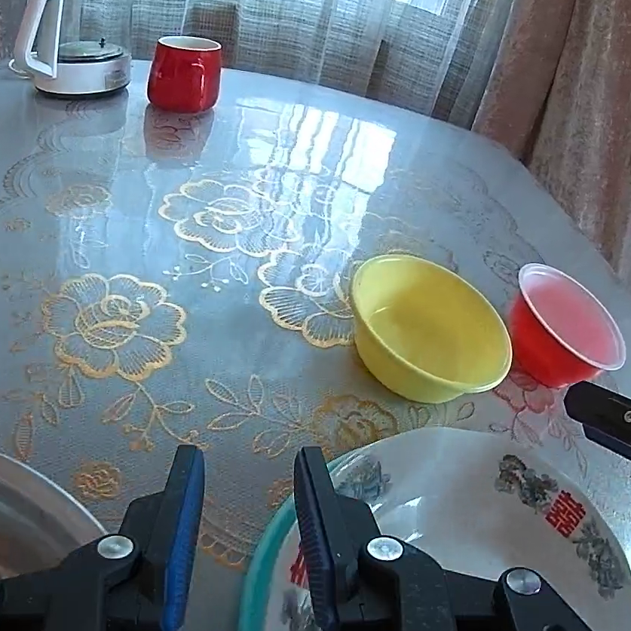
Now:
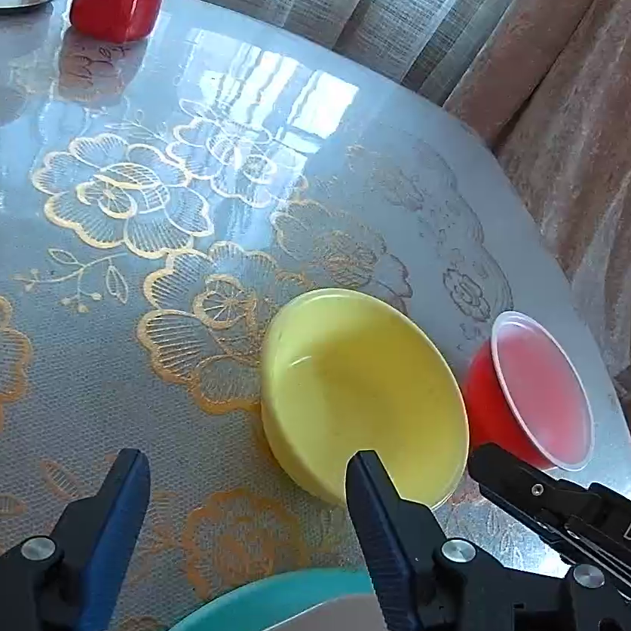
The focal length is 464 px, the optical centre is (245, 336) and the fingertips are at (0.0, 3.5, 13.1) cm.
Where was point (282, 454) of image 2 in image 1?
[378, 368]
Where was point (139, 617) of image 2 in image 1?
[284, 480]
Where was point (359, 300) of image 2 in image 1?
[413, 261]
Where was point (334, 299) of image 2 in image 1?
[394, 262]
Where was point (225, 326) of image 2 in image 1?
[320, 295]
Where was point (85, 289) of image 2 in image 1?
[216, 277]
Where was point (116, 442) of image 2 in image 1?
[256, 367]
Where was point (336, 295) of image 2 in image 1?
[396, 258]
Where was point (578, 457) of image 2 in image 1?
[613, 360]
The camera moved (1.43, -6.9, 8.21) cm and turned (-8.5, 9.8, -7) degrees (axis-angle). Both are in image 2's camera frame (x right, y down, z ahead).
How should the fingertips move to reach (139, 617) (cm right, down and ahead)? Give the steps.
In image 1: (284, 480)
Lens distortion: too large to triangulate
Estimated depth ≈ 14.9 cm
Right of the camera ≈ -4.0 cm
Down from the camera ≈ 10.7 cm
Offset = (right, down, depth) - fingertips = (-4.0, 10.7, 14.9) - (0.0, 3.5, 13.1) = (-4.0, 7.2, 1.8) cm
Is that point where the fingertips would close? no
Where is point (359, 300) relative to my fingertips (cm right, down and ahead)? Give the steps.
In image 1: (413, 261)
Lens distortion: small
Without the rotation = (413, 261) rotated by (8.5, -9.8, 7) degrees = (343, 210)
Parallax in y = 210 - 300 = -90 px
Pixels from centre = 210 - 336 = -126 px
Depth = (focal length * move down - pixels from centre * move ahead) / parallax = (464 * (-6.9) - (-126) * 8.21) / (-90) = (-3201.6 - (-1034.46)) / (-90) = -2167.14 / (-90) = 24.1 cm
Right of the camera = (x - centre x) * depth / focal length = (359 - 245) * 24.1 / 464 = 5.9 cm
Down from the camera = (y - centre y) * depth / focal length = (300 - 336) * 24.1 / 464 = -1.9 cm
Offset = (right, down, depth) - fingertips = (5.9, -1.9, 24.1) - (0.0, 3.5, 13.1) = (5.9, -5.4, 11.0) cm
Is that point where the fingertips would close? no
